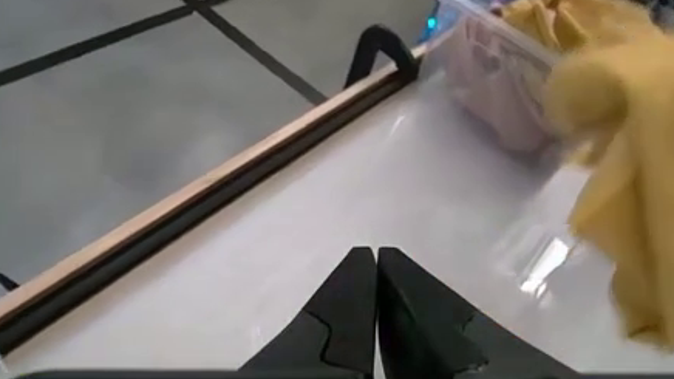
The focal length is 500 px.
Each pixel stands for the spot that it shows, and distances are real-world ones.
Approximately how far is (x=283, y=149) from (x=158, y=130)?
1.252 meters

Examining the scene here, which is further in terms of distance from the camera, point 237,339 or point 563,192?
point 563,192

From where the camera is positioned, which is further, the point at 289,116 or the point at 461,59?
the point at 289,116

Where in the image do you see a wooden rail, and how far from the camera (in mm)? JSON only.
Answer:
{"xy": [194, 194], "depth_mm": 475}

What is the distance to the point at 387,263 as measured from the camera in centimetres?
9.6

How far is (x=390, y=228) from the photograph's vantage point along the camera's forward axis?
0.517 metres

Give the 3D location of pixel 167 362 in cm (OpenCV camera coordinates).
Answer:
(-13.2, 13.5, 39.0)

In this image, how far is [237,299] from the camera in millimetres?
435

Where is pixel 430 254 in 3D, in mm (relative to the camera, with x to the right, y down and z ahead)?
(94, 65, 506)

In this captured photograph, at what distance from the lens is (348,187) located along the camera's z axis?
0.539 m

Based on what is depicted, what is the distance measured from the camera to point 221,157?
5.393 ft

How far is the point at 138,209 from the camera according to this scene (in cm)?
146.0

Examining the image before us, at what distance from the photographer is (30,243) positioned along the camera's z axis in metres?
1.333

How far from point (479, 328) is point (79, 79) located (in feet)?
6.398

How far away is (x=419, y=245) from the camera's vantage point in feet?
1.674

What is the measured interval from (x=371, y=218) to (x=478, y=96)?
8.44 inches

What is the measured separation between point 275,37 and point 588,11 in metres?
1.681

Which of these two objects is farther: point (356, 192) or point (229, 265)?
point (356, 192)
